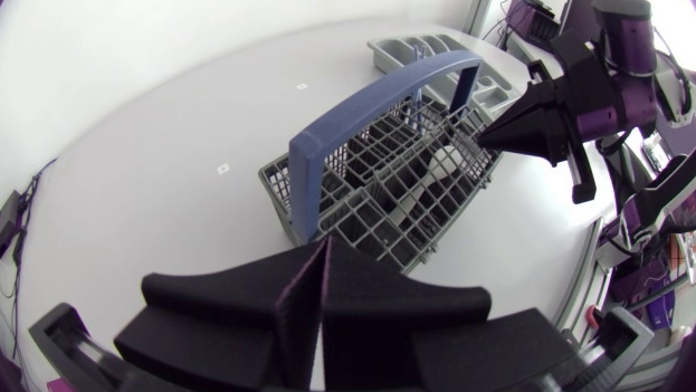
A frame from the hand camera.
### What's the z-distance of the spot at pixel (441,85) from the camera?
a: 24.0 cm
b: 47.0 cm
b

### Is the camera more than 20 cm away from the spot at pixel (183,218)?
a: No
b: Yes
b

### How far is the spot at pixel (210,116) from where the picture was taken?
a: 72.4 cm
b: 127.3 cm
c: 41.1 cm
c

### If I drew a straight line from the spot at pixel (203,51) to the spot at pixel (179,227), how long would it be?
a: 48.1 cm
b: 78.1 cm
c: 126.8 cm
a

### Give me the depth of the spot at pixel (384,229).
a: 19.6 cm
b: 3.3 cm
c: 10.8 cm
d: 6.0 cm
a

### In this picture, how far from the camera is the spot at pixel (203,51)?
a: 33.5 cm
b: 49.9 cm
b

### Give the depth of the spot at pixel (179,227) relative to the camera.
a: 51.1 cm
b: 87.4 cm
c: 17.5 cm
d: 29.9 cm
d

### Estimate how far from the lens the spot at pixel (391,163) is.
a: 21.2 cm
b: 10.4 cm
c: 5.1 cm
a

